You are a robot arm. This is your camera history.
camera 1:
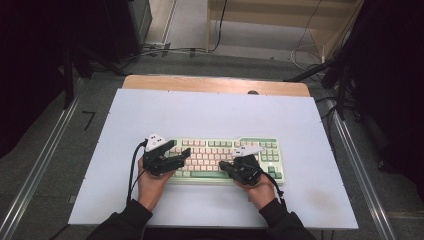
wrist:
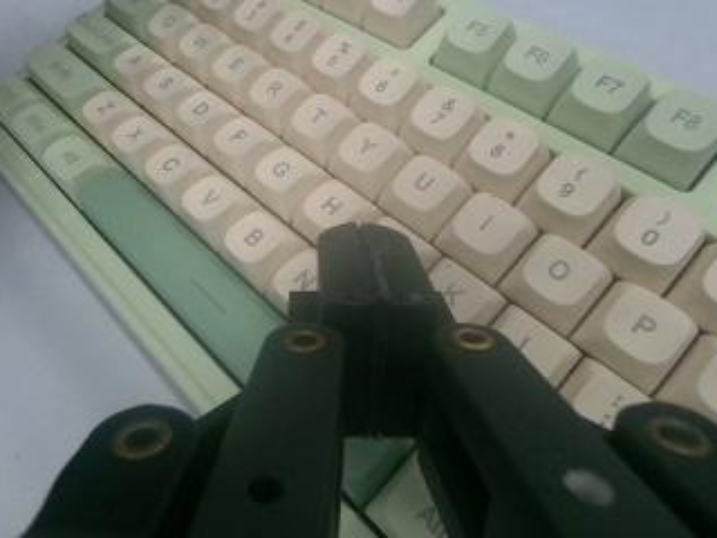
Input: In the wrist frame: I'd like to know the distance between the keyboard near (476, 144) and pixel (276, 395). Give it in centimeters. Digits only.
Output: 8.6
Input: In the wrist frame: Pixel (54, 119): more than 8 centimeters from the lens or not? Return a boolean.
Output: True
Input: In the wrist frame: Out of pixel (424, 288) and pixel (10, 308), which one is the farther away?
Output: pixel (10, 308)
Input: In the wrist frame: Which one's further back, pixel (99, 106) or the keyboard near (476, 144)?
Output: pixel (99, 106)
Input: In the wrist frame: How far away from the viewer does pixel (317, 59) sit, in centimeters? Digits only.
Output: 14.3
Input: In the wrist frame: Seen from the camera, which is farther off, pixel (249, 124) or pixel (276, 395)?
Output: pixel (249, 124)
